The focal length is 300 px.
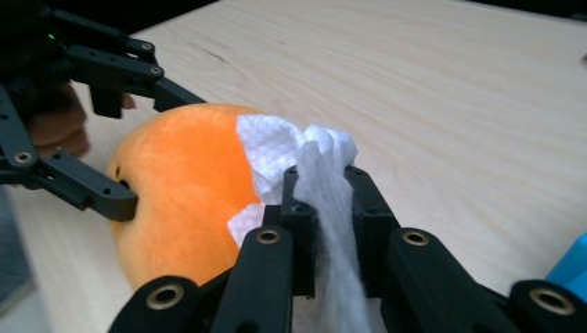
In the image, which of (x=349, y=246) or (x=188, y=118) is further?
(x=188, y=118)

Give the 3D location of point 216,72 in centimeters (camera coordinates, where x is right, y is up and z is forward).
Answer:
(-9.6, 11.8, 37.9)

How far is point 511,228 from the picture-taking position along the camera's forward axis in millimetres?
200

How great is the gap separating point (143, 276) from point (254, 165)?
2.23 inches

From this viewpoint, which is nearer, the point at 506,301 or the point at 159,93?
the point at 506,301

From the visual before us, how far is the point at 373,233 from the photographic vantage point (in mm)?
76

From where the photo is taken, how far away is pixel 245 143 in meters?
0.125

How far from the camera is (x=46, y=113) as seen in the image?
18.1 centimetres

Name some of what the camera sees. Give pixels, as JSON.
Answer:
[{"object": "crumpled white wipe", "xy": [291, 149]}]

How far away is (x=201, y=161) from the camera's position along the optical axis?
12.8 cm

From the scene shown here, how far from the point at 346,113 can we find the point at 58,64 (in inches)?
8.95

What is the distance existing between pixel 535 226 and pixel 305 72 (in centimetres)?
26.4

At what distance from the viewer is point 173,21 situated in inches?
20.38

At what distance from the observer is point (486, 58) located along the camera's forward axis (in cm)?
34.1

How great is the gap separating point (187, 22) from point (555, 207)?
53.9 centimetres

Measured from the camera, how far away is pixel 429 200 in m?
0.222

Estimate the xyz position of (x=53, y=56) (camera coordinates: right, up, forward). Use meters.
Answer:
(-0.132, 0.061, 0.165)

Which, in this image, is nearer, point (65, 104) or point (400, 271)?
point (400, 271)
